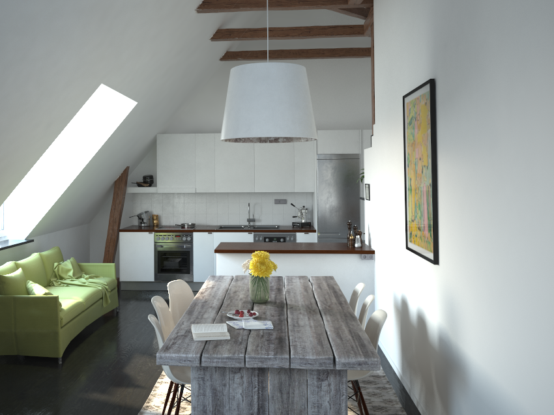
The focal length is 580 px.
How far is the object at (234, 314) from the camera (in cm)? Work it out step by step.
Edges: (226, 314), (248, 314)
True size: about 14.4 cm
Size in pixels = 248 - 226 = 22 px
Depth = focal length * true size / size in pixels = 580 * 14.4 / 22 = 379.6 cm
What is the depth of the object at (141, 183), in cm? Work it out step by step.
Edges: (130, 182), (152, 185)
True size: about 34.7 cm
Size in pixels = sqrt((152 - 130)^2 + (185 - 182)^2) = 22 px
Depth = focal length * true size / size in pixels = 580 * 34.7 / 22 = 914.8 cm
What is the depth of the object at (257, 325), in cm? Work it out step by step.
Edges: (242, 324), (272, 324)
True size: about 18.4 cm
Size in pixels = 272 - 242 = 30 px
Depth = focal length * true size / size in pixels = 580 * 18.4 / 30 = 355.7 cm
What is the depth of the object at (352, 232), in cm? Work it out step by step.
Edges: (350, 220), (350, 247)
True size: about 29.5 cm
Size in pixels = 247 - 220 = 27 px
Depth = focal length * true size / size in pixels = 580 * 29.5 / 27 = 633.7 cm
